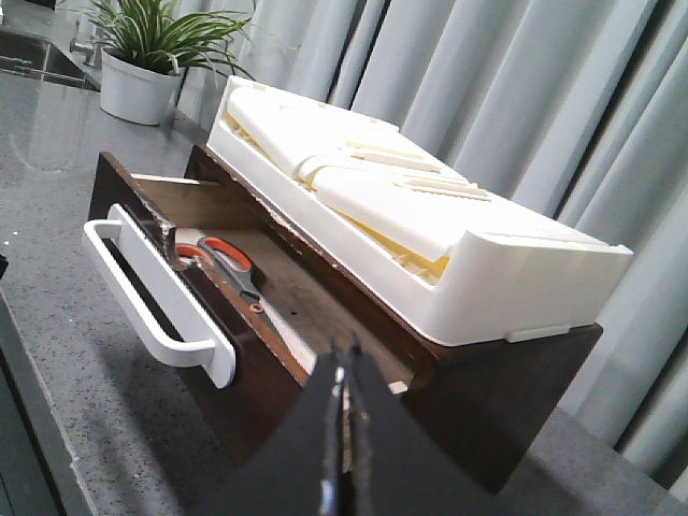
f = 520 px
Compared with point column 380, row 253, is point column 260, row 286 farther from the camera? Format: JSON
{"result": true}
Estimate the camera's range to point column 486, row 303. Report lengths in centimetres. Format: JSON
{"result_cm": 32.5}
Taking depth into account, what's the distance between point column 486, row 303 and point column 32, row 331? Report lengths in centimetres. Format: JSON
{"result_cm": 41.3}
Does point column 297, row 25 lie farther from the camera than point column 435, row 284? Format: JSON
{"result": true}
Could you check which is nearer to the camera, point column 32, row 331 or point column 310, row 45? Format: JSON
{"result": "point column 32, row 331"}
Straight-line distance, point column 380, row 253 to point column 297, row 25? Report lengths in centimetres. Format: JSON
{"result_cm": 110.2}
What is the true 3D distance from point column 260, row 286 to point column 435, row 284? Report lengths in centimetres. Format: JSON
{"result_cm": 20.7}
